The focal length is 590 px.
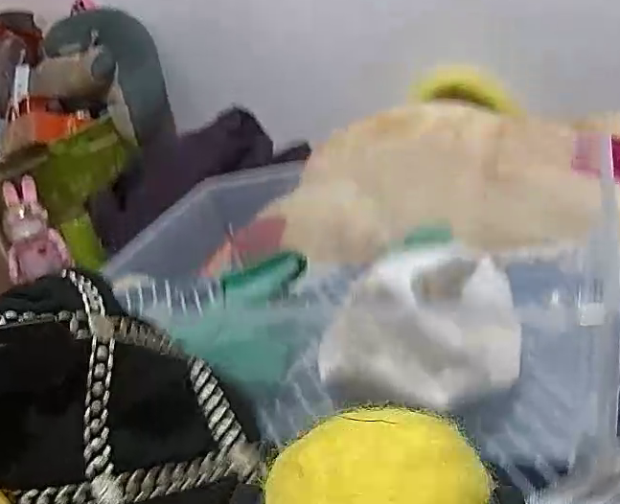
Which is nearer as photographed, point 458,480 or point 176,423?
point 458,480

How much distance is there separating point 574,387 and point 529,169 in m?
0.557

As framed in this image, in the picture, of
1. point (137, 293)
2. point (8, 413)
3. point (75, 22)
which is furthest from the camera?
point (75, 22)

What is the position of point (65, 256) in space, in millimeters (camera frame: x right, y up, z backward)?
(-480, 7, -1101)

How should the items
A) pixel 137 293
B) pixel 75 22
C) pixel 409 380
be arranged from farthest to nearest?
1. pixel 75 22
2. pixel 137 293
3. pixel 409 380

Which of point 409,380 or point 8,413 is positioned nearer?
point 8,413

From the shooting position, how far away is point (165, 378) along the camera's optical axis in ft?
0.573

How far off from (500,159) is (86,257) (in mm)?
759

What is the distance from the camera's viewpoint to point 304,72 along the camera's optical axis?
1.618 meters

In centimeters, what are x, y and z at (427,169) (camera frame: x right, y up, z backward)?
(14.8, 10.9, -74.7)

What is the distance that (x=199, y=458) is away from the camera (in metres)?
0.170

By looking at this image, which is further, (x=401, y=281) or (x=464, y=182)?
(x=464, y=182)

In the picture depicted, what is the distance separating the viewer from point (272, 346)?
217mm

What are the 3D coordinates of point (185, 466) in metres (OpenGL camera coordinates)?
(-0.039, -0.063, -0.168)

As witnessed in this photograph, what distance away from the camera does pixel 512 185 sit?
0.659 m

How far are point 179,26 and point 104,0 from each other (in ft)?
0.997

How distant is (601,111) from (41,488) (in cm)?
151.1

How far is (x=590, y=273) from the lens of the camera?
0.290 m

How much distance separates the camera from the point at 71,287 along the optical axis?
6.42 inches

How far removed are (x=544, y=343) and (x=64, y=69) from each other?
182.2 centimetres

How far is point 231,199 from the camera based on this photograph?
377 mm

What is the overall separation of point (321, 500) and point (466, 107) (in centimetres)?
82.0

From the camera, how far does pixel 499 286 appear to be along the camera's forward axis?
248 millimetres
